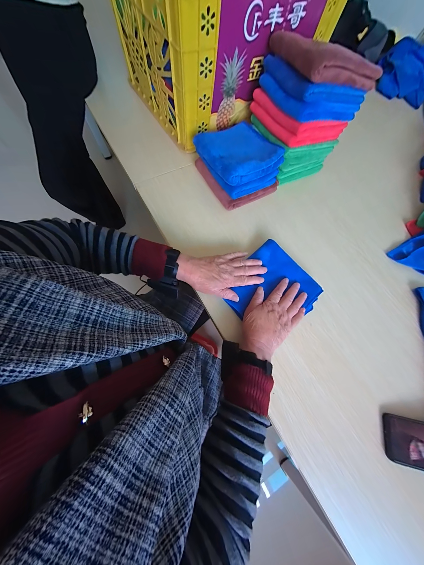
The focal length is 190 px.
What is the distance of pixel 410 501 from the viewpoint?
31.8cm

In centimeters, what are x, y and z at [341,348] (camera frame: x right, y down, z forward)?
(27.2, 14.0, 39.4)

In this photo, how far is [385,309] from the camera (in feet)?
1.43

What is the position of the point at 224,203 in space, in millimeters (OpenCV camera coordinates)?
(32, -199, 472)

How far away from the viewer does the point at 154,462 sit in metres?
0.15

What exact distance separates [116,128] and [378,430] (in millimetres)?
1013

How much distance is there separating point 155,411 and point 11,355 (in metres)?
0.11

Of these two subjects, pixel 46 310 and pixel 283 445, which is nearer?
pixel 46 310

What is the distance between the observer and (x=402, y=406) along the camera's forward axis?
36.7cm

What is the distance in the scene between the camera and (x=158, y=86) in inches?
19.71

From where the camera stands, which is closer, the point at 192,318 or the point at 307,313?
the point at 307,313

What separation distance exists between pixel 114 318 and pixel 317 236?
1.690ft

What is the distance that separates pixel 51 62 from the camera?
26.44 inches

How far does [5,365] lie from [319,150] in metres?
0.68

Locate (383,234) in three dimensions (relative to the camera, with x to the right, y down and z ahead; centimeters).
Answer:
(47.8, -13.5, 52.1)

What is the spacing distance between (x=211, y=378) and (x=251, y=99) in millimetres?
758

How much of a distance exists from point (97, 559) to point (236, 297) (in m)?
0.32

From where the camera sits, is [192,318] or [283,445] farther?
[283,445]

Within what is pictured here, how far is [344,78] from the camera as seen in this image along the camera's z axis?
361 millimetres

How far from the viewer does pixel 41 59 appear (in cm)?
66.2

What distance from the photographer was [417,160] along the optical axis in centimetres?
67.8

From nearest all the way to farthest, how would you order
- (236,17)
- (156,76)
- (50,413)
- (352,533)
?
(50,413)
(352,533)
(236,17)
(156,76)

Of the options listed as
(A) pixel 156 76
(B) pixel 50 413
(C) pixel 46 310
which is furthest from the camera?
(A) pixel 156 76
